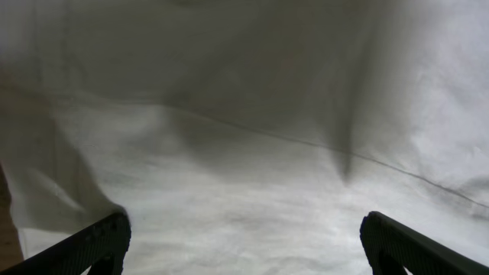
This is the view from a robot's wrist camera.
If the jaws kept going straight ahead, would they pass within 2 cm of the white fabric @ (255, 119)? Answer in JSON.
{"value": false}

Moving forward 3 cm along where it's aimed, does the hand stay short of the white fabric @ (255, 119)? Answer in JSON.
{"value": false}

